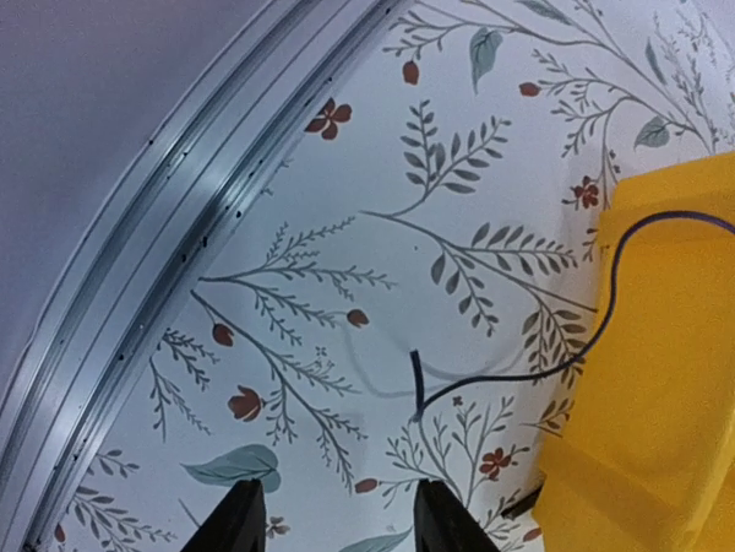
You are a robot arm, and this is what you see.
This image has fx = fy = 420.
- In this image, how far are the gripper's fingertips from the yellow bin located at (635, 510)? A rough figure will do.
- The gap is 0.09m.
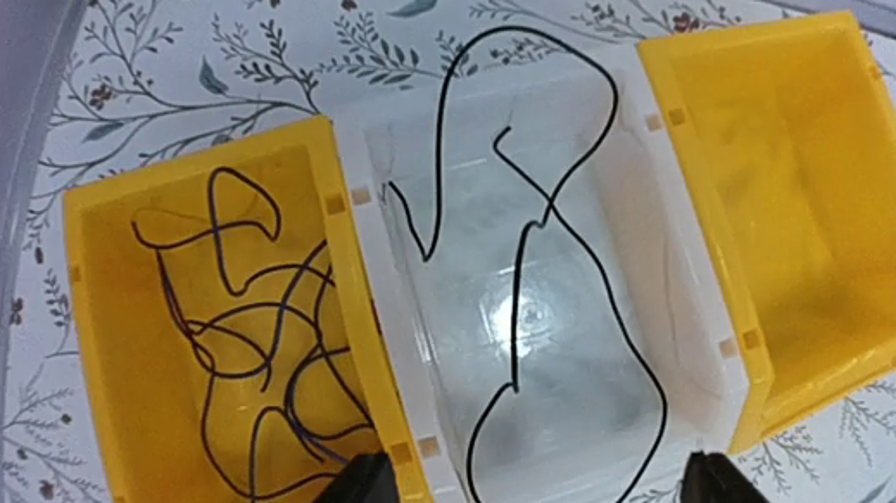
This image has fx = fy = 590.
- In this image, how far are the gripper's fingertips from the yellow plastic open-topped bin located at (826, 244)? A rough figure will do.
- The gap is 0.26m.
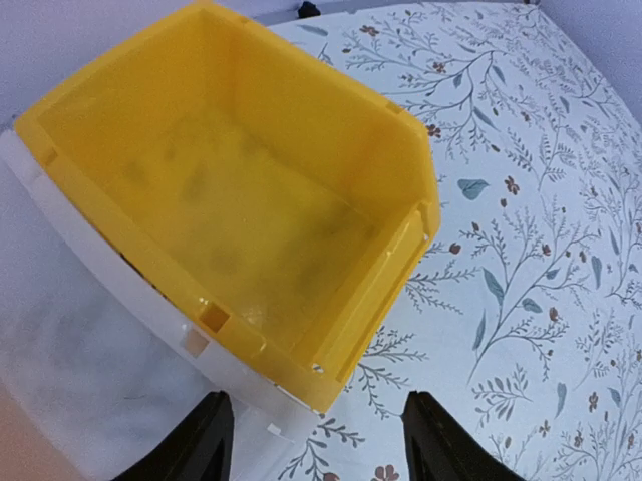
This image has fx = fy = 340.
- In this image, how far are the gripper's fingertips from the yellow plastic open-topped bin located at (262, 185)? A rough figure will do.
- The gap is 0.14m.
